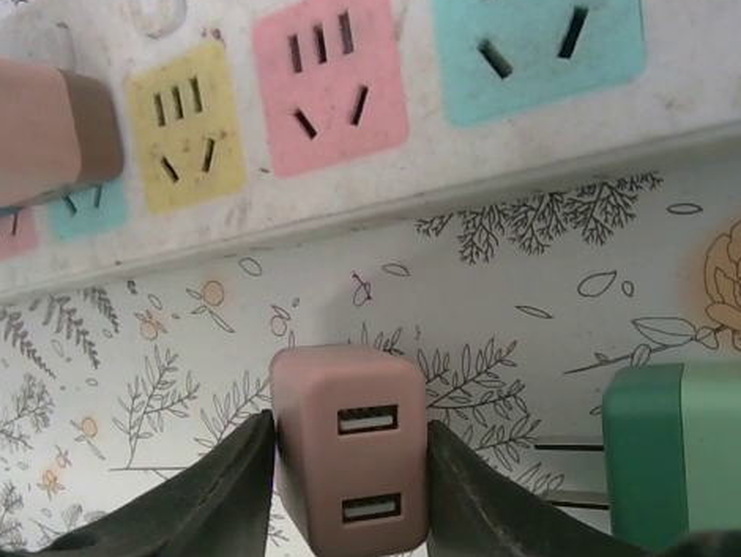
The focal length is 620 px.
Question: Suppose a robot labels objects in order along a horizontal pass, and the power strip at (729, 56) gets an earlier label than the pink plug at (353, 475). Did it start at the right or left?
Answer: right

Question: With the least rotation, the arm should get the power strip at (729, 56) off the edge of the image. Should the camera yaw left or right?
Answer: left

